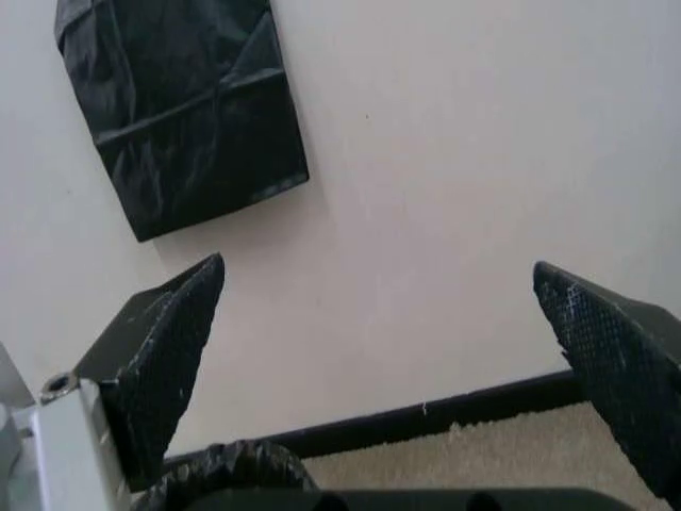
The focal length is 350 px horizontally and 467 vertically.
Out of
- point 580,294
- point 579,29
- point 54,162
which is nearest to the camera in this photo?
point 580,294

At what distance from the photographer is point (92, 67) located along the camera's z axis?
18.44 inches

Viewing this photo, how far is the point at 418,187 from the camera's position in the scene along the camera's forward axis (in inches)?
20.18

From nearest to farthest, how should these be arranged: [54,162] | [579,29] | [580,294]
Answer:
[580,294], [579,29], [54,162]

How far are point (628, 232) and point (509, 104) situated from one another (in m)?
0.24

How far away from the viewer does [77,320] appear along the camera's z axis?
2.121 feet

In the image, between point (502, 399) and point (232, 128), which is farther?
point (502, 399)

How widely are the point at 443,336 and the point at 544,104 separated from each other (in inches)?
11.93

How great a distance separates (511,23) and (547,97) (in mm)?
90

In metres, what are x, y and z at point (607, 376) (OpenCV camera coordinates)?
(0.070, 0.023, 0.087)

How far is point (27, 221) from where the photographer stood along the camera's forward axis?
0.59 m

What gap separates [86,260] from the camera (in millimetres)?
604

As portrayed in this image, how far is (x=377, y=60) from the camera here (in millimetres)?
464

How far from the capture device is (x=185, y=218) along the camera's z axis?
50.8cm

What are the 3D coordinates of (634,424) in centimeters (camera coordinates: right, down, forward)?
(7.0, 2.9, 8.0)

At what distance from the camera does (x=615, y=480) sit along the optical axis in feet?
1.60

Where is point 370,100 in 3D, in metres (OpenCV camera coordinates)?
(0.048, -0.166, 0.481)

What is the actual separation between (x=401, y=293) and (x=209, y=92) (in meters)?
0.36

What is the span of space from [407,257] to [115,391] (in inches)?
19.96

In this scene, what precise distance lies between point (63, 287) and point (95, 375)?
0.72m

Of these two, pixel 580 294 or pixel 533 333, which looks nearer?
pixel 580 294

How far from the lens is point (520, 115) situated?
46.8 cm
